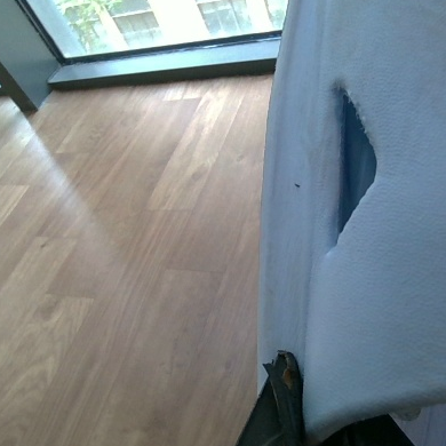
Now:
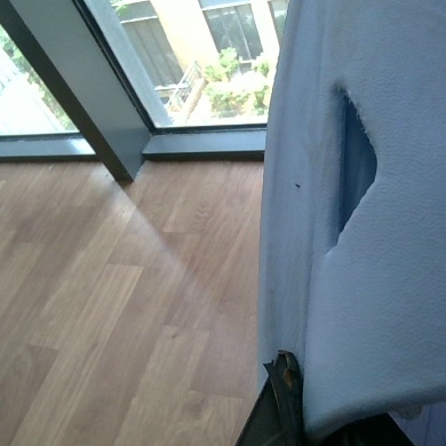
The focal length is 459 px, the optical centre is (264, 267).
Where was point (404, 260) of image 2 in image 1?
moved
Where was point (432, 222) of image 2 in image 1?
moved
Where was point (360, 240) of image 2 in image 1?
moved
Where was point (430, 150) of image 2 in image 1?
moved
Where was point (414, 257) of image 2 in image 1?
moved
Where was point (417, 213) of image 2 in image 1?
moved
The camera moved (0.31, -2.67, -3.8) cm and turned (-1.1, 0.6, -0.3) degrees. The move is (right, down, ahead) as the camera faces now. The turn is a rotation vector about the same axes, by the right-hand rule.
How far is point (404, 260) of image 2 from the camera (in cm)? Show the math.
Same point in image 1: it moved, so can't triangulate
Depth ≈ 6.7 cm
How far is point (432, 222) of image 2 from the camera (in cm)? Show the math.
Same point in image 1: it moved, so can't triangulate
Depth ≈ 6.6 cm
